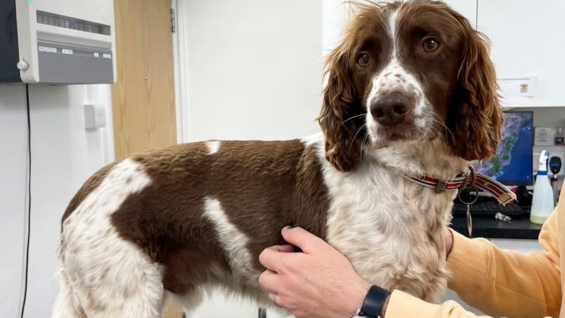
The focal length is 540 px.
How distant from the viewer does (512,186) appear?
114 inches

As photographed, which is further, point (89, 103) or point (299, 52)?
point (299, 52)

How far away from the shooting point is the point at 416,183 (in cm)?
123

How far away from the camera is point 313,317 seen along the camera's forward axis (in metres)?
1.17

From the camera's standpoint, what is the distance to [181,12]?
3344 millimetres

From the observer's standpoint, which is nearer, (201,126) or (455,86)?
(455,86)

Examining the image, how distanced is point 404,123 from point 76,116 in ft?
4.92

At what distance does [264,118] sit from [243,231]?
2.14 metres

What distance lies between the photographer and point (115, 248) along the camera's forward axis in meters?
1.25

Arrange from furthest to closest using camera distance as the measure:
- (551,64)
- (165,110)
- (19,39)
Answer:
(165,110) → (551,64) → (19,39)

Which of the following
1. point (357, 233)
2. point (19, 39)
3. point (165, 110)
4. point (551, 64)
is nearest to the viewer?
point (357, 233)

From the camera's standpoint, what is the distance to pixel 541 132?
3.05 m

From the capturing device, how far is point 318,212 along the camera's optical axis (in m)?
1.27

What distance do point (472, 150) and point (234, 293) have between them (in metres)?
0.71

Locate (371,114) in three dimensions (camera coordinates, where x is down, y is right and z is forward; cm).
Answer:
(-9, 18, 112)

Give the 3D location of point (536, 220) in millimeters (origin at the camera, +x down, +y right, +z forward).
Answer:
(292, 1211, 2566)

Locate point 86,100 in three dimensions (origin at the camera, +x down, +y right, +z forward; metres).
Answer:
(-0.24, -0.81, 2.23)

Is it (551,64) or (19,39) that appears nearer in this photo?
(19,39)

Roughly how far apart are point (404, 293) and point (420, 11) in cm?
61

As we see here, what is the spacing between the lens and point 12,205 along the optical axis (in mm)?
1777

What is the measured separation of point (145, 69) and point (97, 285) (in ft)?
6.02

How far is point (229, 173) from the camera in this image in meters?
1.31

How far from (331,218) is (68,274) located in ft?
2.15
